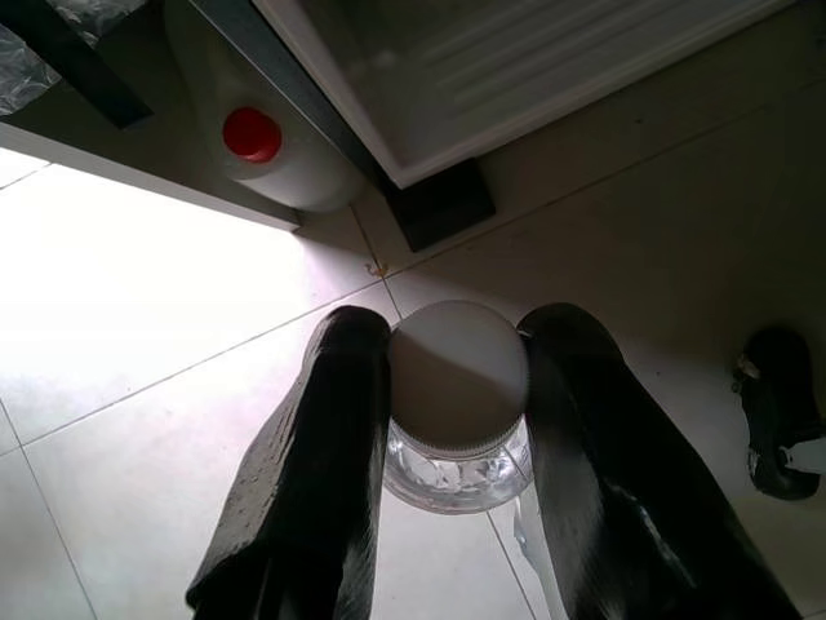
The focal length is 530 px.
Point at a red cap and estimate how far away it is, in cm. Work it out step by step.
Pixel: (253, 133)
Edge pixels: (241, 157), (263, 112)
Size in the image = √((263 − 241)² + (157 − 112)²) = 50 px
Real size ≈ 4.0 cm
Depth = focal length × real size ÷ size in the image = 530 × 4.0 ÷ 50 = 42.4 cm
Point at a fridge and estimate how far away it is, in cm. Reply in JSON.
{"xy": [516, 66], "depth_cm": 51.9}
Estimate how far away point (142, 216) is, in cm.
70.2
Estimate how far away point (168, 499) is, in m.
0.717
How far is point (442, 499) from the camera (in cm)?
11.6
